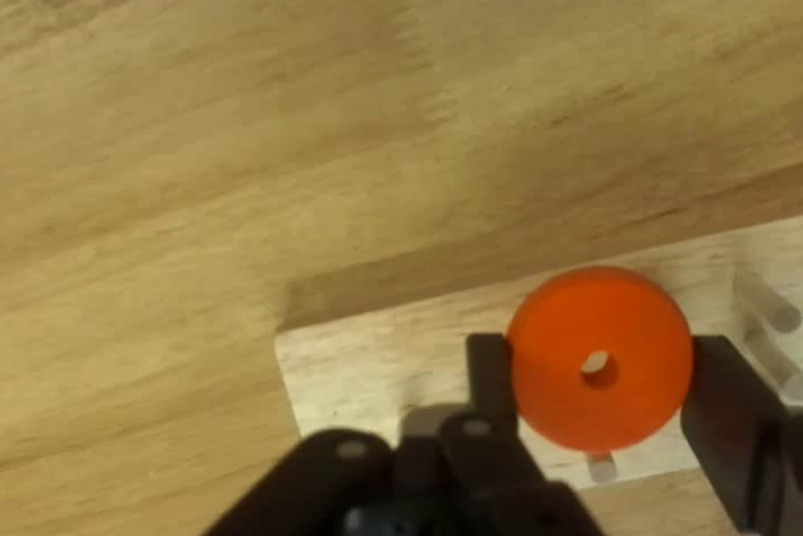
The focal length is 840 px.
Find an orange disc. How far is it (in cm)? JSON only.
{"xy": [601, 342], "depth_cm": 16.6}
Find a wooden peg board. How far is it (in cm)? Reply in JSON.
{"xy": [374, 362], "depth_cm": 19.6}
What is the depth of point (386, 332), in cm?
19.4
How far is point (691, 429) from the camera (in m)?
0.165
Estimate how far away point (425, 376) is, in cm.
19.6
